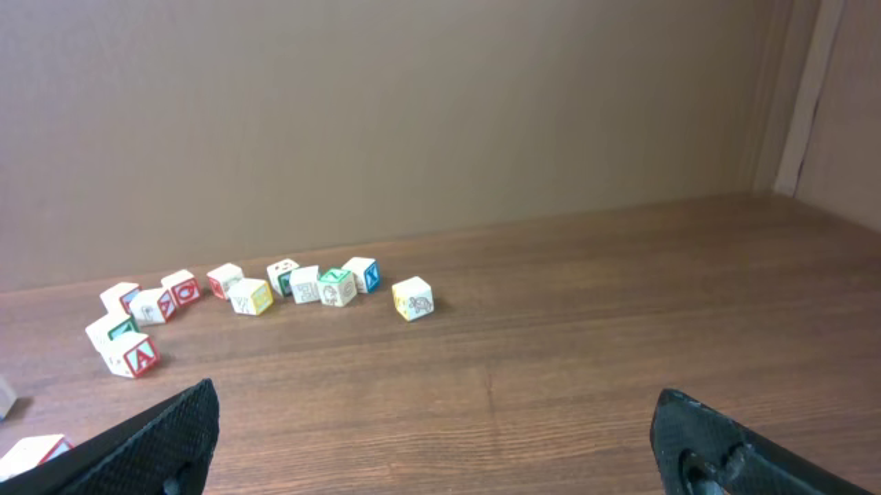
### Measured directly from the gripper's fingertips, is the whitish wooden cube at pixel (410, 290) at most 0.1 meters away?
nope

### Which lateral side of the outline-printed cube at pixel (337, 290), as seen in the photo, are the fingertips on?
right

